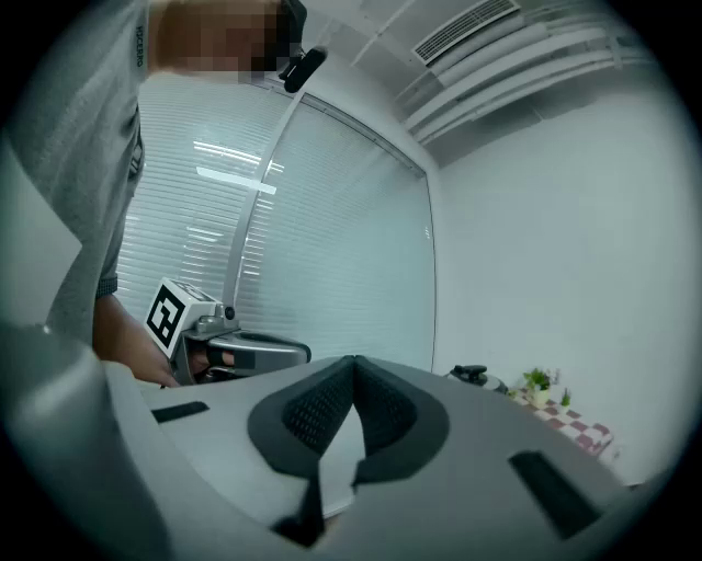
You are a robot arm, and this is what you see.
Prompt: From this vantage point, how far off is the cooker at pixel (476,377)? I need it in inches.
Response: 18.3 in

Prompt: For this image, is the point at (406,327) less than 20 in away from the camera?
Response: no

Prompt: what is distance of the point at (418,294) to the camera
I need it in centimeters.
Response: 91.6 cm

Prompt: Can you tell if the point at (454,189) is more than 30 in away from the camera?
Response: yes

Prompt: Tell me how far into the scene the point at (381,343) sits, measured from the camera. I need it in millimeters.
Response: 724 mm

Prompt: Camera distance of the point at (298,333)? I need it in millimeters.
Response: 533 mm

